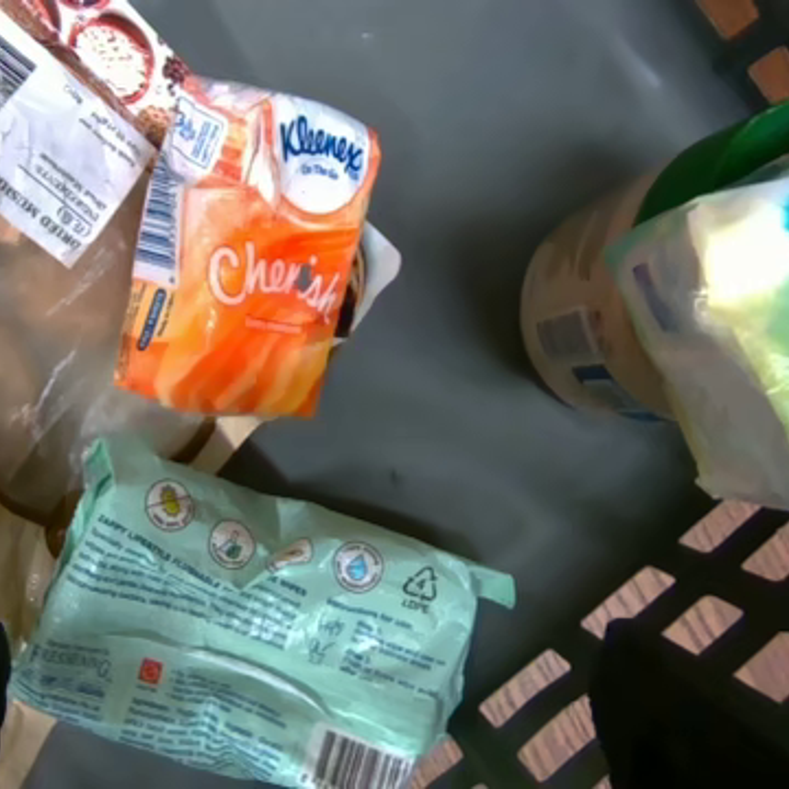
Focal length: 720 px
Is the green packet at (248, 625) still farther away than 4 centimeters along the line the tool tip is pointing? Yep
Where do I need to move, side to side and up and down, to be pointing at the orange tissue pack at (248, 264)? Left: 0.9 centimeters and up: 2.9 centimeters
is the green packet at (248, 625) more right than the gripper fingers Nope
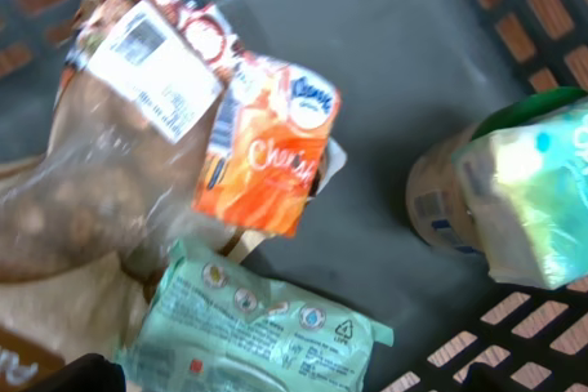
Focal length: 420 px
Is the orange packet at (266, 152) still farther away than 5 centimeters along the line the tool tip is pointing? Yep
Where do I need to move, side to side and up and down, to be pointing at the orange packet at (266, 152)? Left: 0.9 centimeters and up: 2.4 centimeters
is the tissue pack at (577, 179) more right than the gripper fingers Yep
